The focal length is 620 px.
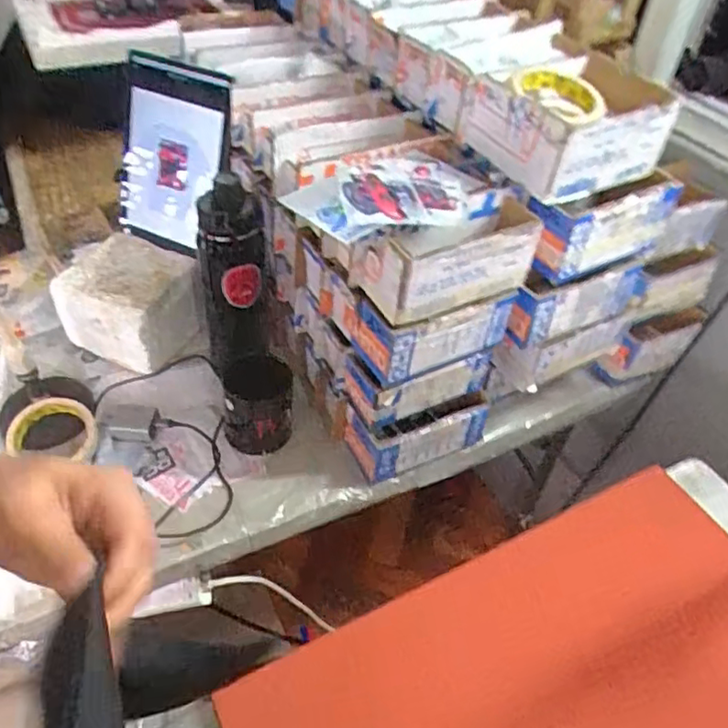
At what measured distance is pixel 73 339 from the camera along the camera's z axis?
2.854 ft

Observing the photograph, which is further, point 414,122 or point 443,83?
point 414,122

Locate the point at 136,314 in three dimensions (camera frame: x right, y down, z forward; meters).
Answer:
(-0.288, -0.062, 0.785)

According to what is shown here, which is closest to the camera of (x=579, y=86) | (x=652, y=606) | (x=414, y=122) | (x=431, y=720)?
(x=431, y=720)

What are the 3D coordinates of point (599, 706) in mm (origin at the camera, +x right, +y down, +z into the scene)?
(177, 257, 466)

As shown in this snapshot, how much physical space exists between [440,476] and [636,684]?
34.9cm

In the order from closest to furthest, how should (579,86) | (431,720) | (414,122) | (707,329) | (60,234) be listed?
1. (431,720)
2. (579,86)
3. (414,122)
4. (707,329)
5. (60,234)

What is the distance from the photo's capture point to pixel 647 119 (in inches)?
22.69

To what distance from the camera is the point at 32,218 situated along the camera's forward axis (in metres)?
1.176

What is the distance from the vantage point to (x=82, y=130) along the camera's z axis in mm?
1342

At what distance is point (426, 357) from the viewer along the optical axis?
2.053 ft

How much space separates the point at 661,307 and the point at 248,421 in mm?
561

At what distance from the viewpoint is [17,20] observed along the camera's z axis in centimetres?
146.3

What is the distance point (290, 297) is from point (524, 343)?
318 millimetres

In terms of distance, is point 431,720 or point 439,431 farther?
point 439,431

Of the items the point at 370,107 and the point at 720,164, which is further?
the point at 720,164

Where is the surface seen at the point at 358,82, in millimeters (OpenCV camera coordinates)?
(-6, -356, 787)

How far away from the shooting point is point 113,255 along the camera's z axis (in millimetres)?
846

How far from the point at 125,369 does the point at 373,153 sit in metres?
0.452

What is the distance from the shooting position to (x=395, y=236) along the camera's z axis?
0.565 m

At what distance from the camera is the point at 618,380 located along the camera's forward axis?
85.8 centimetres

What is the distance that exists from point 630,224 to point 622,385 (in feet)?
0.987

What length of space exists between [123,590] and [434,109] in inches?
22.86
